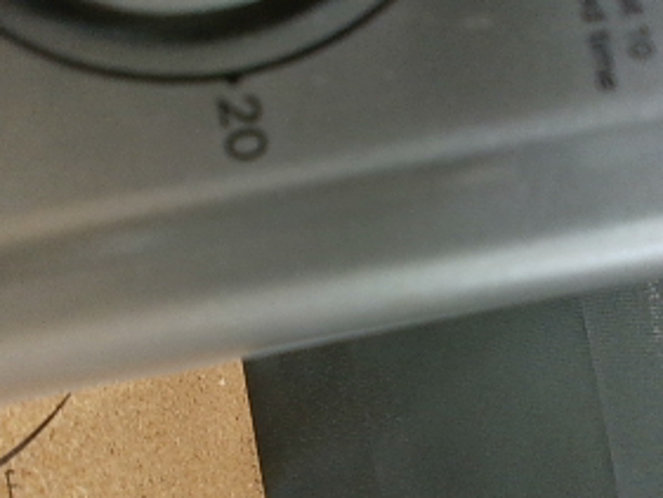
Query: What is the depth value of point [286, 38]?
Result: I'd estimate 4.7 centimetres.
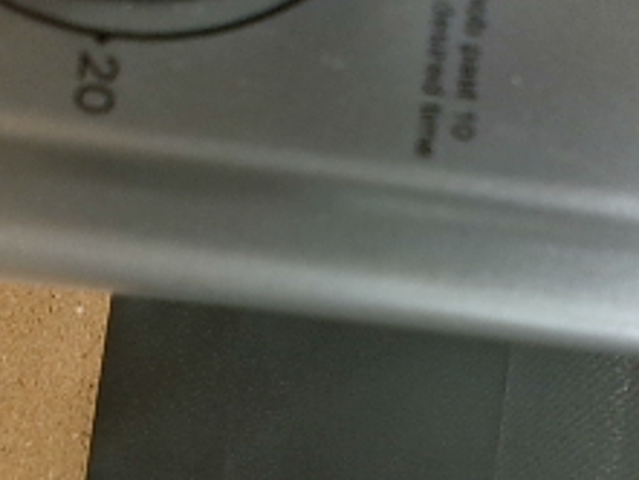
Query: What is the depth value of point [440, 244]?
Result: I'd estimate 6.3 centimetres.
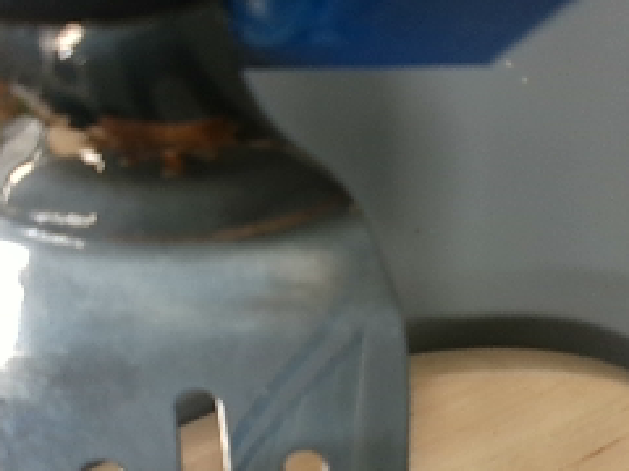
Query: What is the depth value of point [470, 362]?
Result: I'd estimate 13.5 centimetres.
